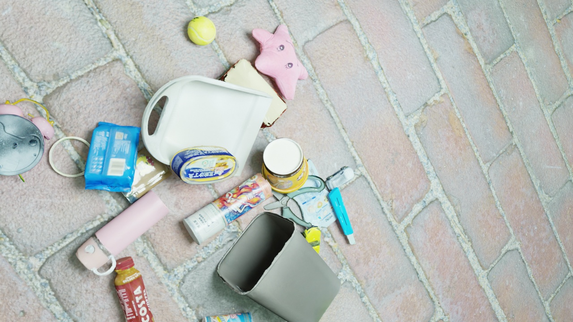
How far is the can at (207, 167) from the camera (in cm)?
90.5
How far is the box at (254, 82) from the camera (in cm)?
100.6
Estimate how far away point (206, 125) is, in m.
0.825
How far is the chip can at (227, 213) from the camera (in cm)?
98.0
